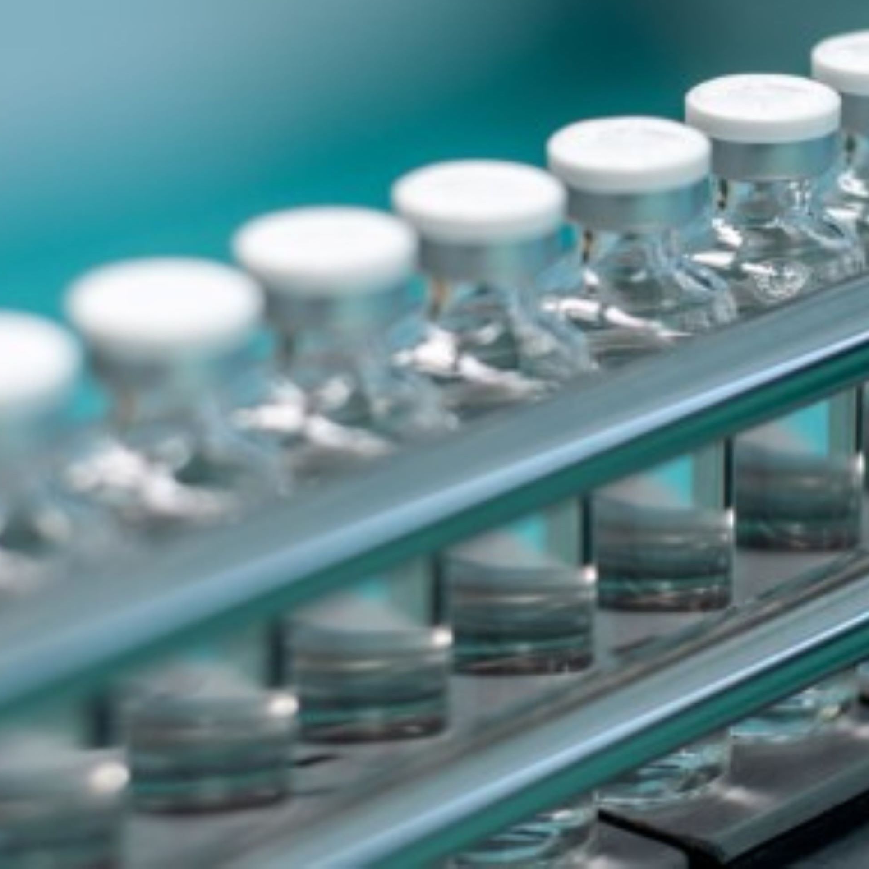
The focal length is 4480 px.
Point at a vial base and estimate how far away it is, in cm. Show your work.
Position in the image: (207, 739)
Endpoints: (122, 731), (293, 748)
Size in the image = sqrt((293 - 122)^2 + (748 - 731)^2) = 172 px
Real size: about 1.4 cm
Depth = focal length * real size / size in the image = 4480 * 1.4 / 172 = 36.5 cm
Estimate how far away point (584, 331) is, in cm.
38.8
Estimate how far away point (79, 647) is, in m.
0.318
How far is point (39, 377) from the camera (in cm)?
32.7
